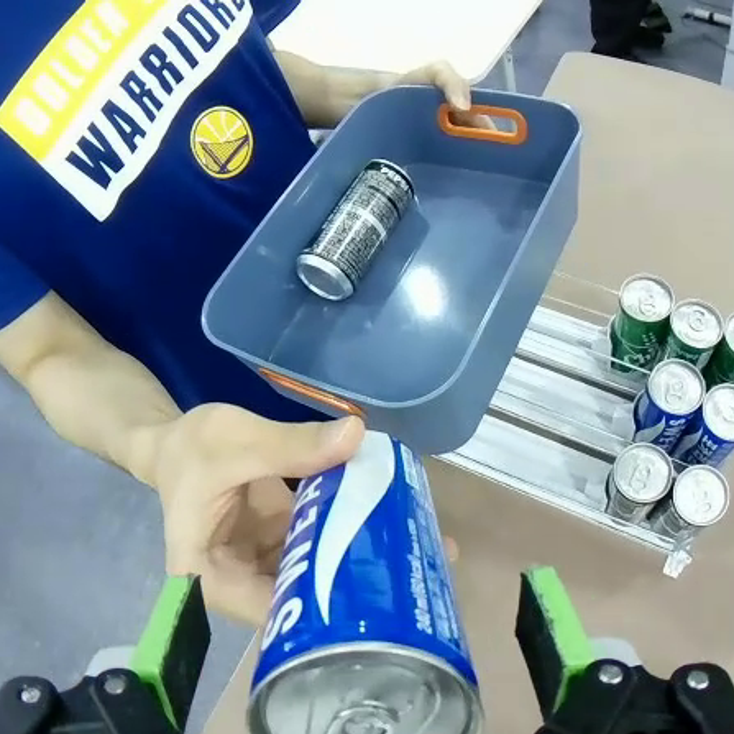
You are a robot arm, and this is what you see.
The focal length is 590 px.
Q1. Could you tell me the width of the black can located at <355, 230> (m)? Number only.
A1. 0.047

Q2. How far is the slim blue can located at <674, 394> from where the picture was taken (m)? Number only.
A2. 0.453

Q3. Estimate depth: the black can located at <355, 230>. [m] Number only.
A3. 0.442

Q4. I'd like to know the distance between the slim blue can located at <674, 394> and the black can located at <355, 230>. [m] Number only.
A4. 0.296

